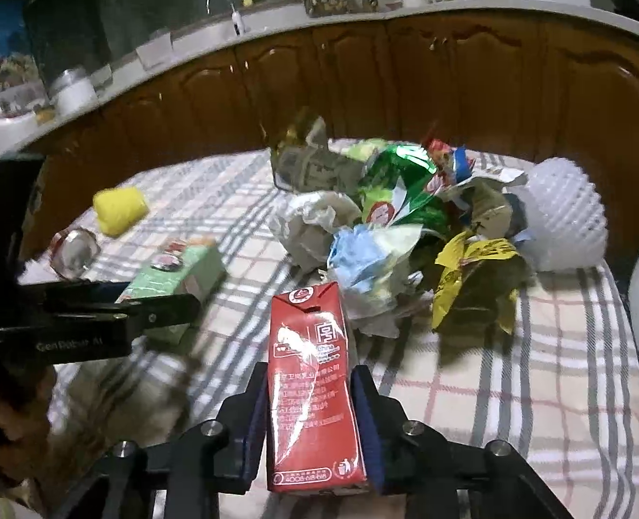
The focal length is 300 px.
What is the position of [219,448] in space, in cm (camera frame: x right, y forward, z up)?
(-2.6, 6.4, -4.9)

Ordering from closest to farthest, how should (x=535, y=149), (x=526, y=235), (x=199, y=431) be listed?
1. (x=199, y=431)
2. (x=526, y=235)
3. (x=535, y=149)

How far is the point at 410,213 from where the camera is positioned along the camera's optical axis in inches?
6.66

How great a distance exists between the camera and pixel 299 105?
1.28 meters

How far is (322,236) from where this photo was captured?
0.20 meters

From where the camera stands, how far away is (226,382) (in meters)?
0.16

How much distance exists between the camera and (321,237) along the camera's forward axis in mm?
198

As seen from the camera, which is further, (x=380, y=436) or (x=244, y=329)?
(x=244, y=329)

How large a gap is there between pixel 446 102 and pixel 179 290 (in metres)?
1.14

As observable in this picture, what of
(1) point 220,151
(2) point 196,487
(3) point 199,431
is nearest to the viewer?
(2) point 196,487

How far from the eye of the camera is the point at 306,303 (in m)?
0.13

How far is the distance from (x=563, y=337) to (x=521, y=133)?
0.77 m

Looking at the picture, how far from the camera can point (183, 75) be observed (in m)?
1.07

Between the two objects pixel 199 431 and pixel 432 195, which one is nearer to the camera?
pixel 199 431

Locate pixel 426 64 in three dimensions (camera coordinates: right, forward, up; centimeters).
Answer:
(42.3, 95.0, 78.4)

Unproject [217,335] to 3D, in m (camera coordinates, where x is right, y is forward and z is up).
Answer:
(-0.069, 0.191, -0.051)

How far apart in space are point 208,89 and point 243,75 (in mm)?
167

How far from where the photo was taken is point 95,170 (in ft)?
3.41

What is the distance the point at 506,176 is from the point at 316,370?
15.0cm

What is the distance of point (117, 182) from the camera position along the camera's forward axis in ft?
4.18

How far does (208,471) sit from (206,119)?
145.9cm

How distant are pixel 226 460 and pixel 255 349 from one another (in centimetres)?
11.7

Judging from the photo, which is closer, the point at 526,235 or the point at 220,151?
the point at 526,235
